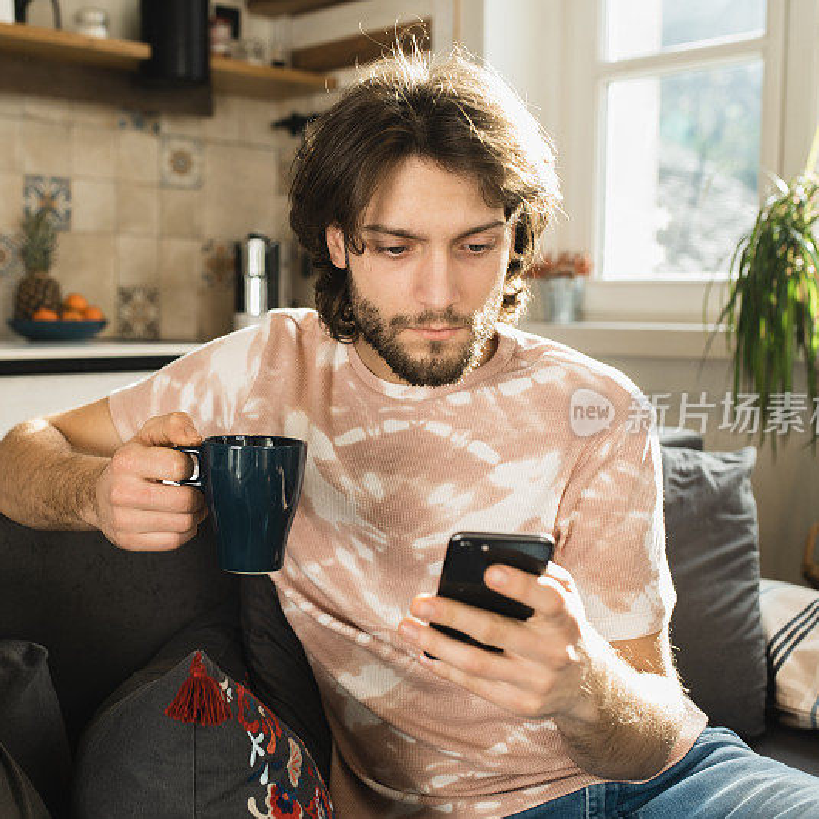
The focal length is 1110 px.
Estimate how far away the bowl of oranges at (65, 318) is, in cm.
323.6
